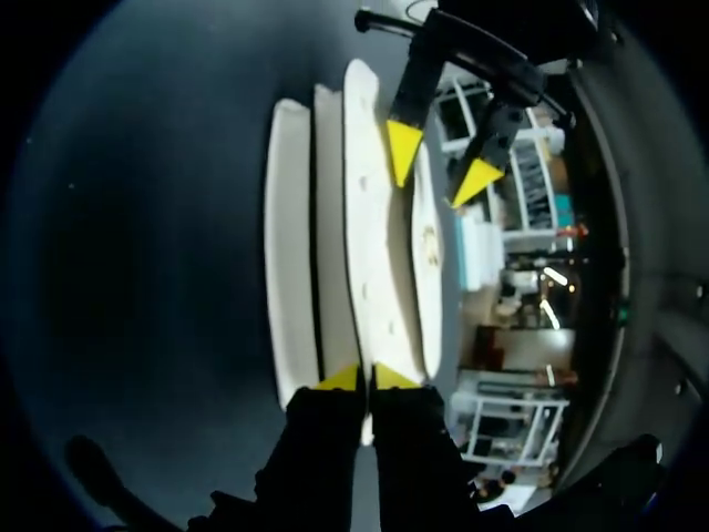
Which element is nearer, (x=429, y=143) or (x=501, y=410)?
(x=429, y=143)

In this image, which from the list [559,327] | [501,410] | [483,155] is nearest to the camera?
[483,155]

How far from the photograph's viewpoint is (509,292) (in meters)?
3.620

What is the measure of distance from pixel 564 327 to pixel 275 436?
15.286 feet

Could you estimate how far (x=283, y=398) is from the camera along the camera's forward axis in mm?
118

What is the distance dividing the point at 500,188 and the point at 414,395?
2897 mm

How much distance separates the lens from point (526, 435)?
2.247 metres

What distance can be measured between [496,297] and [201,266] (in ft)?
14.510

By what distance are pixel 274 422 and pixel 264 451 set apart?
22mm

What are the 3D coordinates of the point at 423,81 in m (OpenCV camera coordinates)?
(0.034, -0.114, 0.101)

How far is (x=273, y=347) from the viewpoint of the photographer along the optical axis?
11.9 cm

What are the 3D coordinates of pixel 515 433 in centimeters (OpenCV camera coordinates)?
(222.5, 234.4, 235.2)

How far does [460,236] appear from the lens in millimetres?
1575

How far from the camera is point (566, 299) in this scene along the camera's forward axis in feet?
9.669

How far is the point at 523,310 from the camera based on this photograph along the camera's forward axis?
3.471 m

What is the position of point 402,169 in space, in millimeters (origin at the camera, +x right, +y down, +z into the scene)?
(22, -63, 128)

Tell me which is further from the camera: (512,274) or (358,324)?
(512,274)

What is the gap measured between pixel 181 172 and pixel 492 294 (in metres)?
4.423

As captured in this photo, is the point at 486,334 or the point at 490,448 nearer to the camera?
the point at 490,448

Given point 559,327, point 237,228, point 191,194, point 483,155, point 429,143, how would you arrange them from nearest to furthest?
point 191,194 → point 237,228 → point 483,155 → point 429,143 → point 559,327

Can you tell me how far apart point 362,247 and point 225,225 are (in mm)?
68

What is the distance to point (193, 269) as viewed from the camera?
8.5 centimetres

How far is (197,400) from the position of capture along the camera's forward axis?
0.259ft
